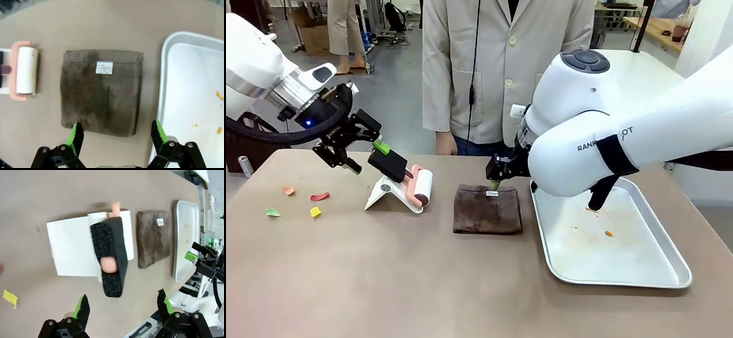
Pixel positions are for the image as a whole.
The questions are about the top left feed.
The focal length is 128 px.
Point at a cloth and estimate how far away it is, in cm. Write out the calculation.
Location: (101, 94)
Opposite edges: (97, 132), (102, 49)
Apparent span = √((102 − 97)² + (132 − 49)²) = 83 px
Real span ≈ 16.4 cm
Distance = focal length × real span / apparent span = 128 × 16.4 / 83 = 25.3 cm
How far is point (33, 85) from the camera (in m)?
0.25
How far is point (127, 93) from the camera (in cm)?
23.6
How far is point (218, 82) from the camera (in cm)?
21.0
